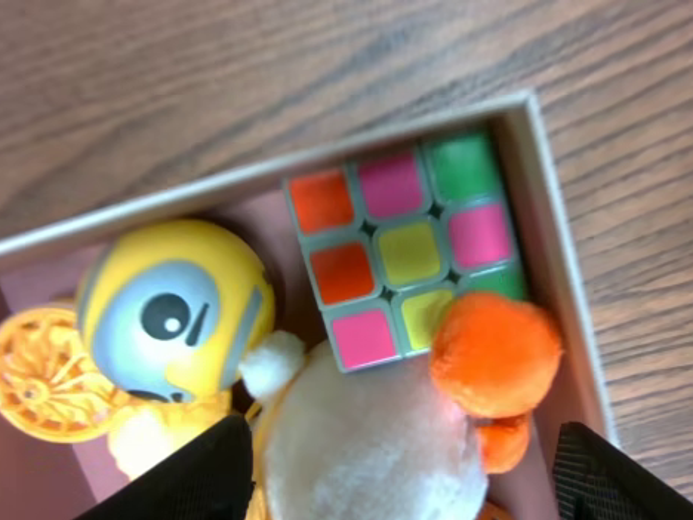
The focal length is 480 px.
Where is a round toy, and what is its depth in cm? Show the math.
Pixel: (175, 294)
Edges: (119, 386), (228, 231)
Apparent span = √((228 - 119)² + (386 - 231)²) = 189 px
Actual span ≈ 5.4 cm
Distance from the camera = focal length · actual span / apparent span = 480 · 5.4 / 189 = 13.7 cm
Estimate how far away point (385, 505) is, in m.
0.115
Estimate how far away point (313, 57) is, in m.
0.173
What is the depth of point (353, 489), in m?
0.116
